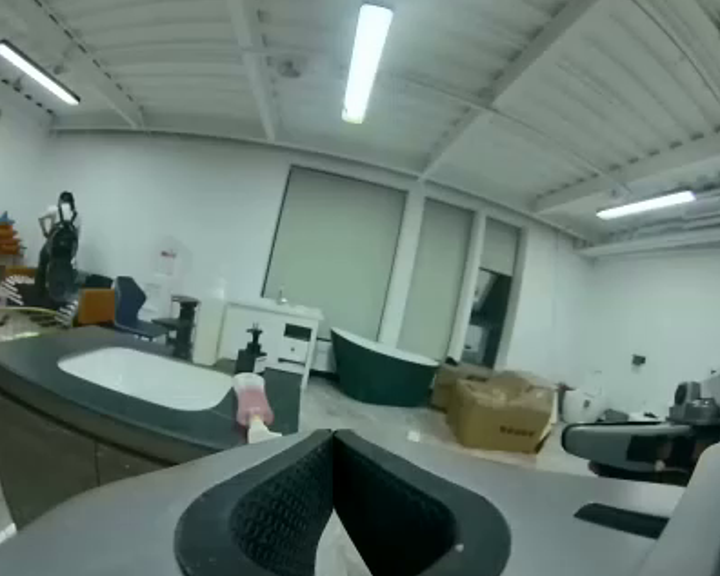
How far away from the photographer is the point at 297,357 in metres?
2.759

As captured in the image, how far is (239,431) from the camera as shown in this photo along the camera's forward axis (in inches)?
17.65

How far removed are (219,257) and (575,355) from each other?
5.476 meters

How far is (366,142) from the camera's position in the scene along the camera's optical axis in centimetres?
320.1

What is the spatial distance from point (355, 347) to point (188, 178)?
9.869 ft

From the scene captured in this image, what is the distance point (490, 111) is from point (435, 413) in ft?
9.595

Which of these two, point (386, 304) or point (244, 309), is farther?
point (386, 304)

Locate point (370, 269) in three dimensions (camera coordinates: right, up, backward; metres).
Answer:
(0.133, 0.236, -3.565)

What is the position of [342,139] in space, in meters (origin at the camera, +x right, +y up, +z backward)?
(-0.185, 1.864, -3.200)

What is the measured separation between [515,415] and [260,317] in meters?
2.550

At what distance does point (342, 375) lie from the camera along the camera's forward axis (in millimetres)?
2893

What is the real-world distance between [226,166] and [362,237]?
6.667 feet

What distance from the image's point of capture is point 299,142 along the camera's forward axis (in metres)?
3.118

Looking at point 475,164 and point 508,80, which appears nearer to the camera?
point 508,80

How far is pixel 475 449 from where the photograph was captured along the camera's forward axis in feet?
6.929

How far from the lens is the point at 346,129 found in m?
2.981

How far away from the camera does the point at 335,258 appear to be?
11.414 ft

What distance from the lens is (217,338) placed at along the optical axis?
74.9cm

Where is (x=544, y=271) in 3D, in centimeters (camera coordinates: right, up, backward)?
(278.9, 25.6, -382.4)

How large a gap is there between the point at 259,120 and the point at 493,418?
4074mm

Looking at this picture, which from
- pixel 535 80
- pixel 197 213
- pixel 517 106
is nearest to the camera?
pixel 535 80

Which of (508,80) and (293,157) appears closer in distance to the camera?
(508,80)

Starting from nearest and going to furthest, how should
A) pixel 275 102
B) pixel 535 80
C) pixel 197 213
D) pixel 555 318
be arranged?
pixel 535 80 → pixel 275 102 → pixel 197 213 → pixel 555 318
